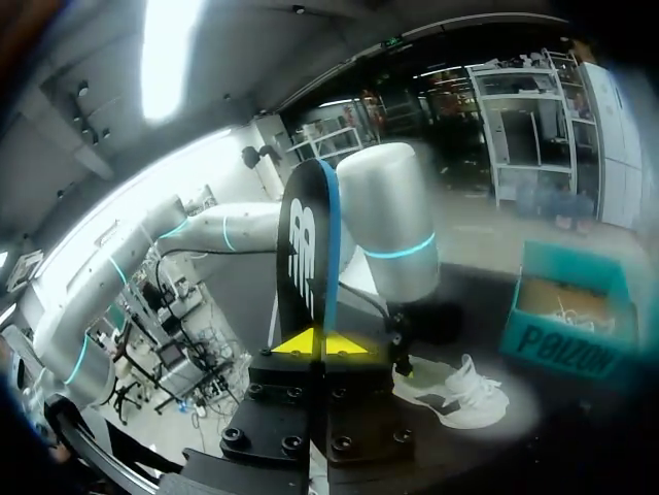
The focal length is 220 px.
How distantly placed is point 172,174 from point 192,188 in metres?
0.540

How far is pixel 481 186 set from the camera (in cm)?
272.6

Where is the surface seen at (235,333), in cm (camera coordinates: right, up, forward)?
(-38.0, -36.8, 84.3)

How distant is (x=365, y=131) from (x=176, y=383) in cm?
394.6

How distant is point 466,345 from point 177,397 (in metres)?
2.270

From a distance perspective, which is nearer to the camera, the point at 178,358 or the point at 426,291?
the point at 426,291

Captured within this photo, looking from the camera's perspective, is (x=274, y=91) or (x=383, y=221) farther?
(x=274, y=91)

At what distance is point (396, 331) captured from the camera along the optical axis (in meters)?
0.319

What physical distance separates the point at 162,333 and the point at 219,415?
94.0cm

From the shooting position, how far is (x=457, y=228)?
7.083 feet

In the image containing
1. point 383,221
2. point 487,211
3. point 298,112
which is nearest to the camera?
point 383,221

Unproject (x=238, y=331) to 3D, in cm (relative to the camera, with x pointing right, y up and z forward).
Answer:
(-36.7, -35.9, 85.0)

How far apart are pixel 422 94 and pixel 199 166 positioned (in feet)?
15.579

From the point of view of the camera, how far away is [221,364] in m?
1.652

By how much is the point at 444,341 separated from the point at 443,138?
4.382 m

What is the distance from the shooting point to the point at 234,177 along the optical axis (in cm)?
427.5

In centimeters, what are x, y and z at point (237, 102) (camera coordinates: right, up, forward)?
(-198.8, 340.4, 395.3)

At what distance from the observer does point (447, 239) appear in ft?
6.834

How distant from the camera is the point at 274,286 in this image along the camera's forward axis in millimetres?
1071

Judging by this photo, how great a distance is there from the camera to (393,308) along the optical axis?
318mm

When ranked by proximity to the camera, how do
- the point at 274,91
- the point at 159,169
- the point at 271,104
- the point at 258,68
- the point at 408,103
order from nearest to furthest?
the point at 258,68 → the point at 159,169 → the point at 408,103 → the point at 274,91 → the point at 271,104

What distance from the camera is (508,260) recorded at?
1.419 m
